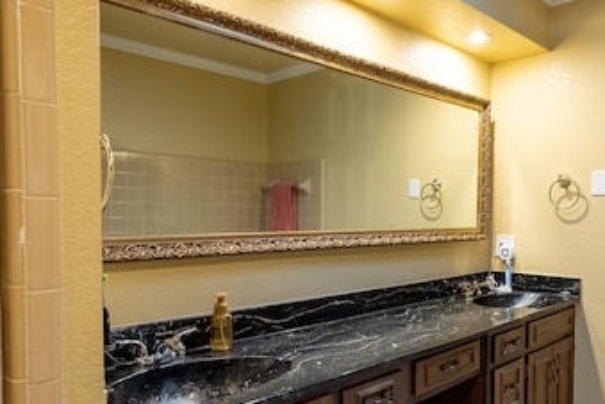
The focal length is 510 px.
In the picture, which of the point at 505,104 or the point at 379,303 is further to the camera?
the point at 505,104

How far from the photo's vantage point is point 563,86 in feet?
8.57

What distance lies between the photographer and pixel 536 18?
8.46ft

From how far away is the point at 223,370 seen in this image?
160cm

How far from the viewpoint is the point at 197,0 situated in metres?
1.78

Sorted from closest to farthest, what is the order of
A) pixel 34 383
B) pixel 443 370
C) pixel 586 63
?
pixel 34 383, pixel 443 370, pixel 586 63

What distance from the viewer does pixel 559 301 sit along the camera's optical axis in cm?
240

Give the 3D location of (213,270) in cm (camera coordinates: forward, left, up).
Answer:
(183, 29, -24)

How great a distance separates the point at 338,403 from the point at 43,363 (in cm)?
81

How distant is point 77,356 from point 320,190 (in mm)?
1329

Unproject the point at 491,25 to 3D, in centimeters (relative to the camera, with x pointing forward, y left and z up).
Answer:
(236, -89, 82)

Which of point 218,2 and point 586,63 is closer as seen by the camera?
point 218,2

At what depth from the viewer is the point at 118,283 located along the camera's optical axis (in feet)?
5.37

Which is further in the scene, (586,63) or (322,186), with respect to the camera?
(586,63)

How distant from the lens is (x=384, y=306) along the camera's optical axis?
7.55 ft

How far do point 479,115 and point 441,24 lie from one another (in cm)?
68

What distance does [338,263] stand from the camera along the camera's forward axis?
219 centimetres

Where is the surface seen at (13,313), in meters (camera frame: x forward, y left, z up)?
(0.85, 0.43, -0.17)

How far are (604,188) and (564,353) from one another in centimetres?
87

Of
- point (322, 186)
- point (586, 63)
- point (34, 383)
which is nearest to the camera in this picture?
point (34, 383)

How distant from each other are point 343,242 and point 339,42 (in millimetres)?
824

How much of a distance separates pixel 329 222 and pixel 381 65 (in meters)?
0.75

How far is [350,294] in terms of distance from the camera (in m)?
2.20
